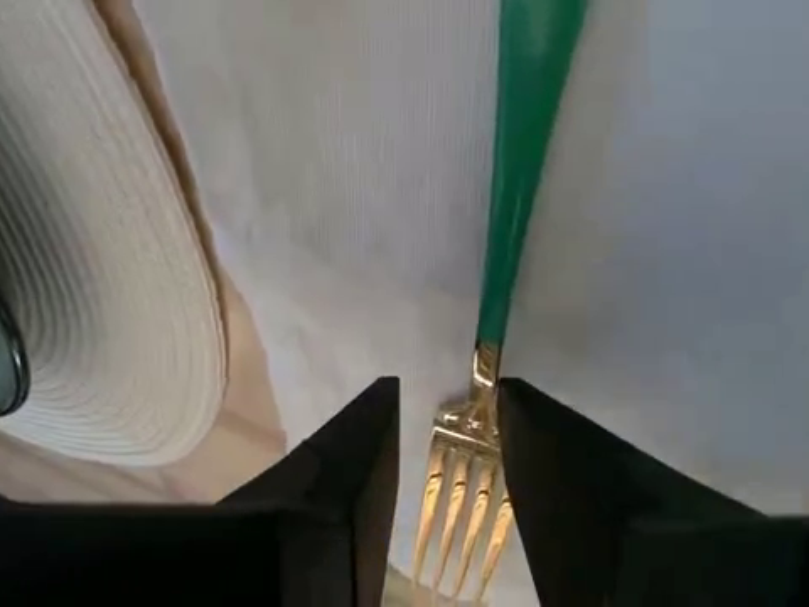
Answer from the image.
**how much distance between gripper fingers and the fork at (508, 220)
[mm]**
The gap is 40mm.

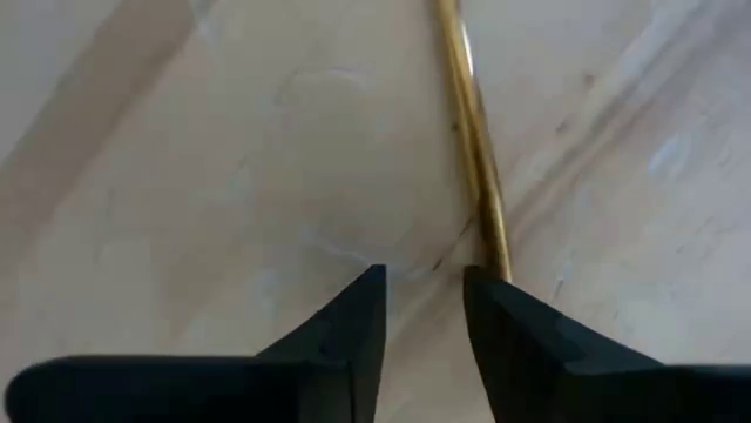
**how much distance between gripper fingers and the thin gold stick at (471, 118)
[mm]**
The gap is 49mm.

